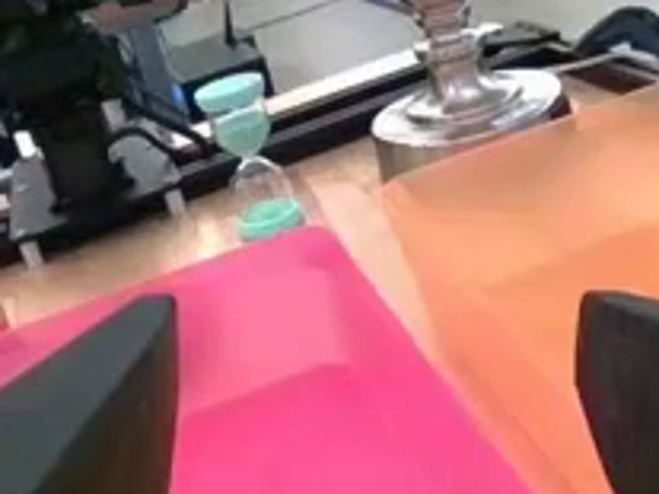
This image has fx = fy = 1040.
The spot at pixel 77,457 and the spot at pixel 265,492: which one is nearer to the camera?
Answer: the spot at pixel 77,457
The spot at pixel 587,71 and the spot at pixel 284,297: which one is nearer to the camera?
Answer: the spot at pixel 284,297
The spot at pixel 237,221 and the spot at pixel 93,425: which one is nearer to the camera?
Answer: the spot at pixel 93,425
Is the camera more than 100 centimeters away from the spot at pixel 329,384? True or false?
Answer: false
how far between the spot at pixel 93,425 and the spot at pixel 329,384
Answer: 40.7 centimeters
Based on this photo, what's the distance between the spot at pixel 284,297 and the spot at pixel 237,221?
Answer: 21.5 centimeters
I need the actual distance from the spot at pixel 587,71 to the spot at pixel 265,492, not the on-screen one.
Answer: 44.5 centimeters
